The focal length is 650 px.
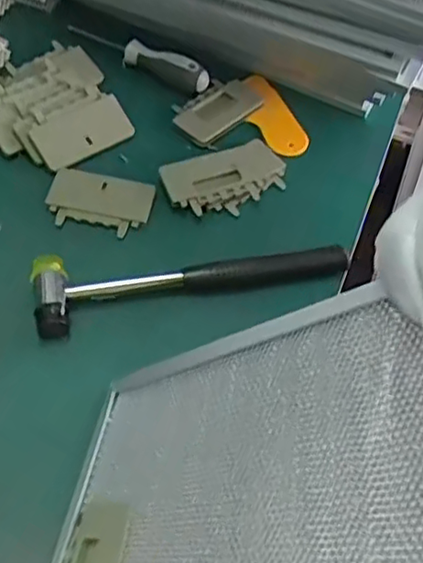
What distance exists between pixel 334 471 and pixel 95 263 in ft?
1.012

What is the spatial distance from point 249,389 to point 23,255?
0.262m

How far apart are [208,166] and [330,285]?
0.481ft

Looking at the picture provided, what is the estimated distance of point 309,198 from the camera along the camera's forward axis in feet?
2.614

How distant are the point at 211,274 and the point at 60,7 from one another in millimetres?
358

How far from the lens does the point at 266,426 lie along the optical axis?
0.320m

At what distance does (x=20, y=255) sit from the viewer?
20.59 inches

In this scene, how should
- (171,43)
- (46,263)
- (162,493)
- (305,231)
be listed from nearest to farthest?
(162,493) → (46,263) → (171,43) → (305,231)

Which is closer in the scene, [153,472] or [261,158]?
[153,472]

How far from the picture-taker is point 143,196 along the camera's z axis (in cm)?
54.9

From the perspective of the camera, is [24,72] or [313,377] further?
[24,72]

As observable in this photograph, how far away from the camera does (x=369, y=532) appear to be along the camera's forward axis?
25.0 cm

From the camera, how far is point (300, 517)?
0.914 feet

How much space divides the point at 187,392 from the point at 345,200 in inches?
18.37

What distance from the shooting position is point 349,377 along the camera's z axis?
0.289 metres

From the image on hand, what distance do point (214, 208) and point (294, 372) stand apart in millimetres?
259

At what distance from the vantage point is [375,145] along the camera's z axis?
681 millimetres

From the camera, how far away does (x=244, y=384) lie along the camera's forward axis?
34.4cm

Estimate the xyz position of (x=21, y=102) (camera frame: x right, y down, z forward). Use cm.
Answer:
(-16.4, -15.5, 57.0)

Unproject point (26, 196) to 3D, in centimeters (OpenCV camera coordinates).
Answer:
(-15.4, -7.0, 54.7)

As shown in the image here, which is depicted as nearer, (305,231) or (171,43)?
(171,43)

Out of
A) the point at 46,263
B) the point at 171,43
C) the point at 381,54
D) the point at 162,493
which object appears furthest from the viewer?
the point at 171,43

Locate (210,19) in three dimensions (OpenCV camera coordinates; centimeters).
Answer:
(-0.1, -23.3, 58.3)
